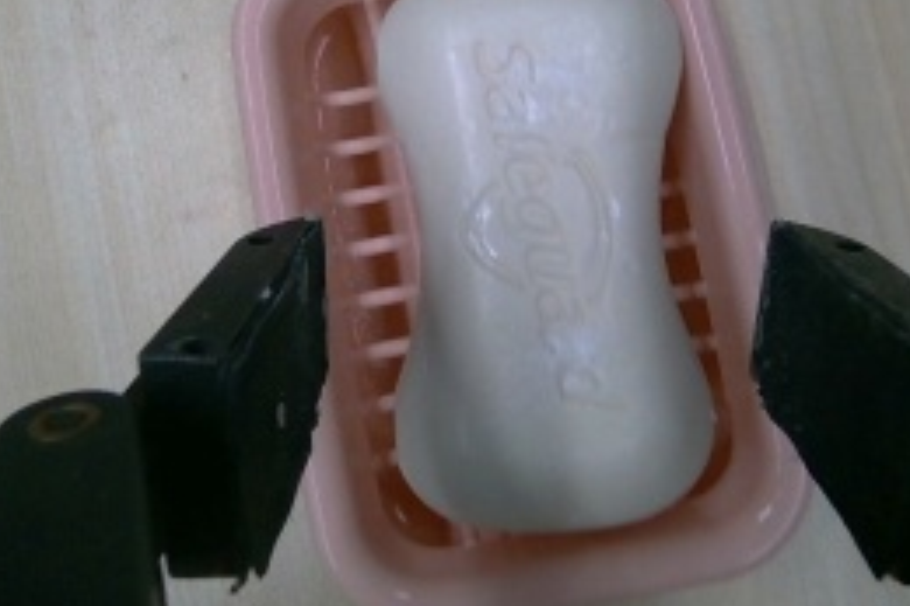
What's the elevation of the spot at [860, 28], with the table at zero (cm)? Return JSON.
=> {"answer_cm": 0.0}
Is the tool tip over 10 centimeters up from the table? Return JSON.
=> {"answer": false}
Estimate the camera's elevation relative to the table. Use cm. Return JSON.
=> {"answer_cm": 16.2}
